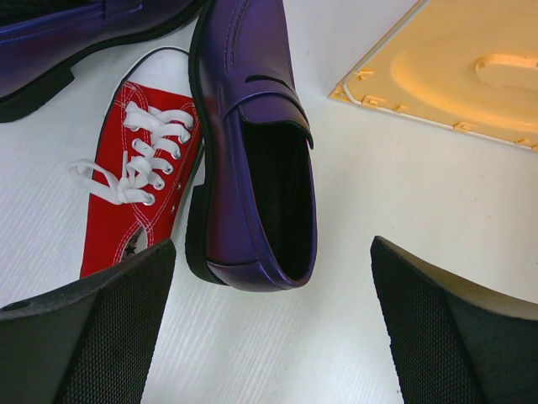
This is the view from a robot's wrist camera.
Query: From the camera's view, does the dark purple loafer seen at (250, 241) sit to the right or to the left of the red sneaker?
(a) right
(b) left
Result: a
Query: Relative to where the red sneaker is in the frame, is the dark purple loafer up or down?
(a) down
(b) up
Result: a
